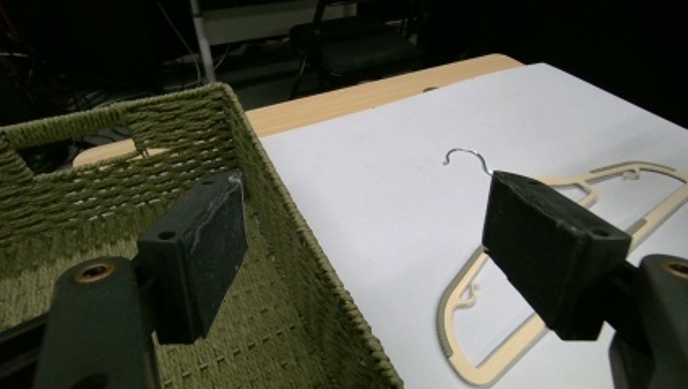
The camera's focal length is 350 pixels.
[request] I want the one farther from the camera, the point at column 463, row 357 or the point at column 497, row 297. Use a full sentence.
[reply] Between the point at column 497, row 297 and the point at column 463, row 357, the one that lies farther from the camera is the point at column 497, row 297.
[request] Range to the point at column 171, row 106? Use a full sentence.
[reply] The point at column 171, row 106 lies at roughly 31.1 centimetres from the camera.
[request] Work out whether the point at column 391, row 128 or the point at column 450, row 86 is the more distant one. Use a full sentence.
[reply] Comparing the point at column 391, row 128 with the point at column 450, row 86, the object at greater depth is the point at column 450, row 86.
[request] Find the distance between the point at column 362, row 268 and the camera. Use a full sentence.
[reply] The camera is separated from the point at column 362, row 268 by 33.0 centimetres.
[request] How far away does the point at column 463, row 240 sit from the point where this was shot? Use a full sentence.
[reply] The estimated depth of the point at column 463, row 240 from the camera is 35.8 centimetres.
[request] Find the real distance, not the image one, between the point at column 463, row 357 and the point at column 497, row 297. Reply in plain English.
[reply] Straight-line distance, the point at column 463, row 357 to the point at column 497, row 297: 7.0 centimetres.
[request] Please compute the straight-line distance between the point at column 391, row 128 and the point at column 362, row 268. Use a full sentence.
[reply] The 3D distance between the point at column 391, row 128 and the point at column 362, row 268 comes to 23.3 centimetres.
